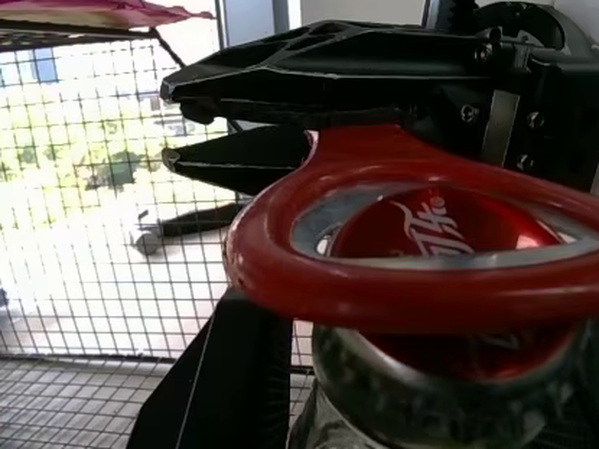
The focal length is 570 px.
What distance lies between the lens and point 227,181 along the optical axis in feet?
0.403

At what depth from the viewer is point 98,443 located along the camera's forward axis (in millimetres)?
300

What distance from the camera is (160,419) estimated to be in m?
0.065

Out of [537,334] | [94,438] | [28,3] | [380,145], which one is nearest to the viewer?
[537,334]

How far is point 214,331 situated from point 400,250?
27 mm

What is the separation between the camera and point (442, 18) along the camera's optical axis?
0.132 metres

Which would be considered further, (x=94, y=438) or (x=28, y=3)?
(x=94, y=438)

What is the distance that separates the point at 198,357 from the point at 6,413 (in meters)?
0.324

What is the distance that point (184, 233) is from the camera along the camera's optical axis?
2.133 ft

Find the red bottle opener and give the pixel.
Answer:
(453, 273)

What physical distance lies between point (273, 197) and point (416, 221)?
17mm

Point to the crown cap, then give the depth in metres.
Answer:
(443, 230), 0.067 metres

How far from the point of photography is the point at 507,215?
0.219ft

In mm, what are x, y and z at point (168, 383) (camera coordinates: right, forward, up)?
(-16, 69, -19)

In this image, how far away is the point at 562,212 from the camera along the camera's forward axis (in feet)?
0.225

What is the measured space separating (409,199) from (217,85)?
0.041 metres

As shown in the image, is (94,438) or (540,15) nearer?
(540,15)

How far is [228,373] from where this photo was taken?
6.8 cm

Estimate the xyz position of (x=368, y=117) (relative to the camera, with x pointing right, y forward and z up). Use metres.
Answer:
(0.013, 0.110, 0.020)
